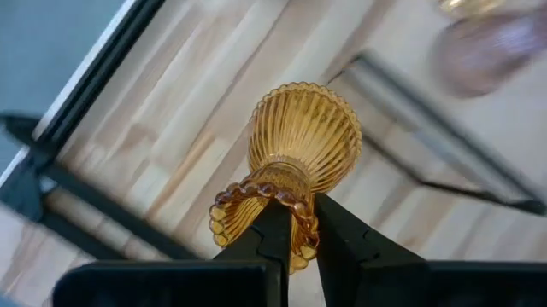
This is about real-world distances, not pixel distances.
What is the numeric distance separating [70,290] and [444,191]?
0.45 meters

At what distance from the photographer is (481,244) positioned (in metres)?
0.40

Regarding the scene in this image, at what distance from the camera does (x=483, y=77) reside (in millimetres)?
392

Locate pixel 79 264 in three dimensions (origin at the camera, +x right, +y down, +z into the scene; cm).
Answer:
(-26.8, 14.9, 37.4)

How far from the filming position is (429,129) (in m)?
0.39

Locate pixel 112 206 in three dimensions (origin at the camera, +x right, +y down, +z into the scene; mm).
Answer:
(-215, 67, 361)

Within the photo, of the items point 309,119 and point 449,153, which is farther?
point 449,153

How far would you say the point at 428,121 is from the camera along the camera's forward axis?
1.275 ft

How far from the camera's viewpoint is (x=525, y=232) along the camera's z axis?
1.325 feet

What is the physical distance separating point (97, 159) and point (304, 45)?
12.54 inches

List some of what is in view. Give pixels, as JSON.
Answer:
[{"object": "amber glass candle holder", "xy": [294, 158]}]

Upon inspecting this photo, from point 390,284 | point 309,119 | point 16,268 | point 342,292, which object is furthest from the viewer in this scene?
point 16,268

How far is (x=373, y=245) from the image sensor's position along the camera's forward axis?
0.213 ft

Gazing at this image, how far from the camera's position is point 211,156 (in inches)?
14.80

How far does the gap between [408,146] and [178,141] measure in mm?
319

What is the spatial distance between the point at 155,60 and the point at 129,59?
34mm

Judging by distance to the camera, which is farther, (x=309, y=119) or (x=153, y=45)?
(x=153, y=45)

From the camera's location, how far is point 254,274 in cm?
3.5
